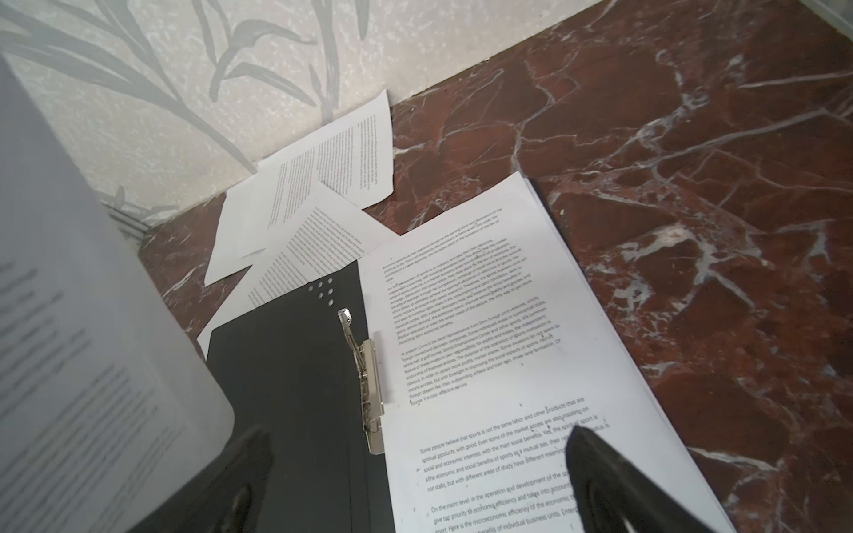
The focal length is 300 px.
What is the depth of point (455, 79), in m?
0.450
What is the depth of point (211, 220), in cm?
60.5
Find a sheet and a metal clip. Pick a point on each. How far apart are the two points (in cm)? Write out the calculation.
Sheet: at (504, 359), depth ~ 26.2 cm
Metal clip: at (362, 352), depth ~ 31.5 cm
Offset across the image ~ 13.3 cm
Depth offset = 31.5 - 26.2 = 5.3 cm
Total distance = sqrt(offset across the image**2 + depth offset**2) = sqrt(13.3**2 + 5.3**2) = 14.3 cm
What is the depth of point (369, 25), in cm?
43.1
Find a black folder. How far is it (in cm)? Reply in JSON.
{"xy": [280, 356], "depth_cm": 37.4}
